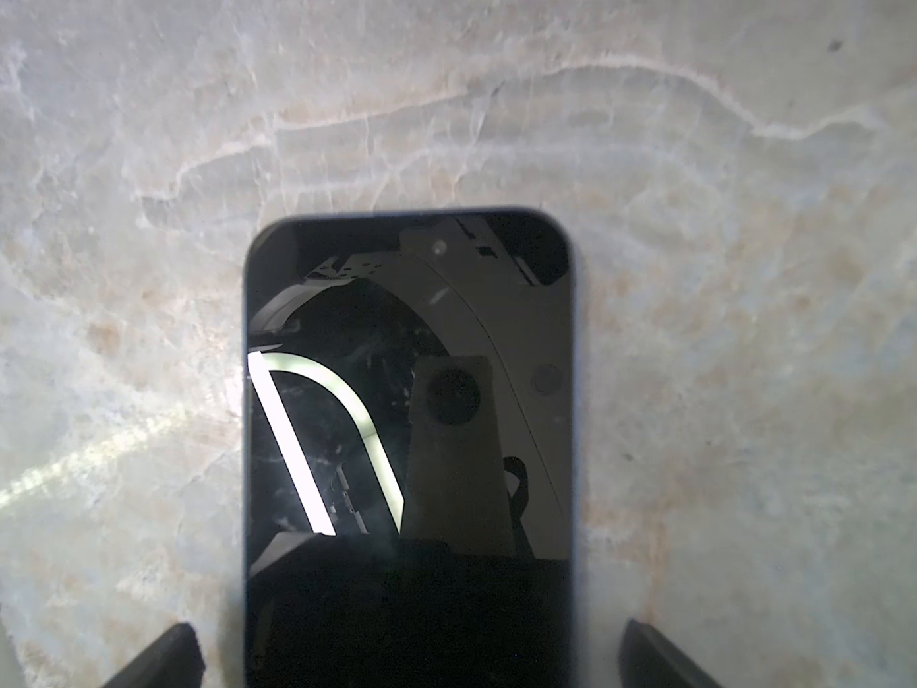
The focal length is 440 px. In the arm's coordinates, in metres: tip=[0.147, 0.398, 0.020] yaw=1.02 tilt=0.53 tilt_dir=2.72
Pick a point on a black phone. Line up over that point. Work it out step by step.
Black phone: at (406, 423)
Going straight down, the gripper lands at: (407, 643)
Offset right in the image ≈ 0.001 m
Offset up in the image ≈ 0.045 m
Image right, in the arm's axes = (cos(yaw), sin(yaw)) = (cos(1.02), sin(1.02)) = (0.523, 0.852)
Image up, in the arm's axes = (-sin(yaw), cos(yaw)) = (-0.852, 0.523)
Move = offset right × image right + offset up × image up = 0.001 × (0.523, 0.852) + 0.045 × (-0.852, 0.523) = (-0.038, 0.024) m
Goal = tip + move = (0.147, 0.398) + (-0.038, 0.024) = (0.109, 0.422) m
Distance to move = √((-0.038)² + 0.024²) = 0.045 m
Lined up before the move (within 0.02 m)? 0.045 ≥ 0.02, so no
